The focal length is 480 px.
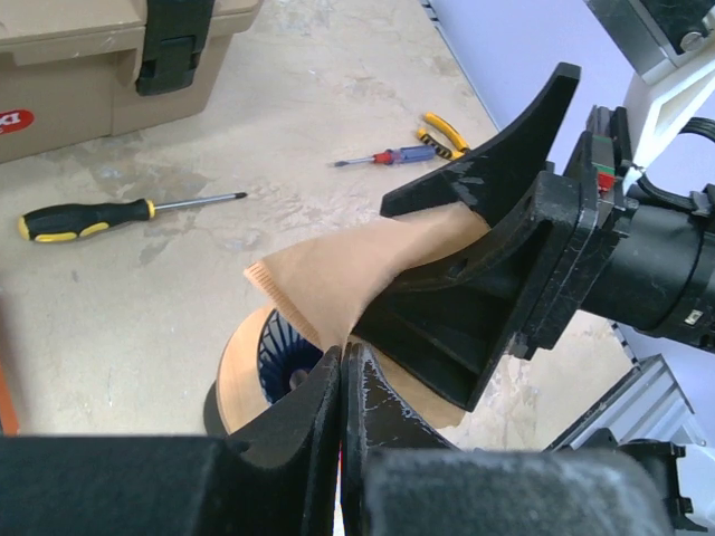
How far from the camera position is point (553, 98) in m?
0.21

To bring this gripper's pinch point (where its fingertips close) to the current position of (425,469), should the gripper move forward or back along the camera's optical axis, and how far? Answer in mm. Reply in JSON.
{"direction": "back", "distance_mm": 116}

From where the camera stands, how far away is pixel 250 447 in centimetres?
7.2

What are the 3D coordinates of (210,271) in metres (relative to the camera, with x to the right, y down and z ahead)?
(-0.142, 0.004, 0.472)

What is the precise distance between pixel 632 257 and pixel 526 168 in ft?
0.27

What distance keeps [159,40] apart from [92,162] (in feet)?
0.55

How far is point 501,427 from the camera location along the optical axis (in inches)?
21.72

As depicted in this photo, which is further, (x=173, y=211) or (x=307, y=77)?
(x=307, y=77)

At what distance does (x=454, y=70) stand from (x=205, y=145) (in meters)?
0.46

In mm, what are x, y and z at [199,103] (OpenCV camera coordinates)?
(-166, -173, 511)

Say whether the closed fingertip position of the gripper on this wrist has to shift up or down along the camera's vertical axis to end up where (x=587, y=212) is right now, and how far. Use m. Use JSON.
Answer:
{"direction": "up", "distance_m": 0.041}

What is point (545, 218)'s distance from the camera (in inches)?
5.10

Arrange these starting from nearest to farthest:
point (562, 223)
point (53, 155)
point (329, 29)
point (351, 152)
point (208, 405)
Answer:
point (562, 223), point (208, 405), point (53, 155), point (351, 152), point (329, 29)

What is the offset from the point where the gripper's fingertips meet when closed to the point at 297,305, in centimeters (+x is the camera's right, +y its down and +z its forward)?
(-2.1, -1.1, 3.4)

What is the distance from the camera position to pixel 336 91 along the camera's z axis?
0.65m

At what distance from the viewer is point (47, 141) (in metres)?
0.43

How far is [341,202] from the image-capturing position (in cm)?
57.6

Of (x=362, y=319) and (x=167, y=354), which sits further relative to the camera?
(x=167, y=354)

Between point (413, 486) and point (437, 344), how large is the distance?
15.8 cm

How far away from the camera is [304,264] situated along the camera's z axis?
0.19m

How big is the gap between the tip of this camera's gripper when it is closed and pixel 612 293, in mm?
104

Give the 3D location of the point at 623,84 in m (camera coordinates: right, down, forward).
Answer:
(0.372, -0.257, 0.651)

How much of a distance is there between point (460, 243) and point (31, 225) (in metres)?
0.36

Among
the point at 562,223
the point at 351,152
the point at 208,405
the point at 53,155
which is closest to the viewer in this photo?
the point at 562,223

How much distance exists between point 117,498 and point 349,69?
70.8 centimetres

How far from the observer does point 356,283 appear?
0.576ft

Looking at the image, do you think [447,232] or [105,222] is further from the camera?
[105,222]
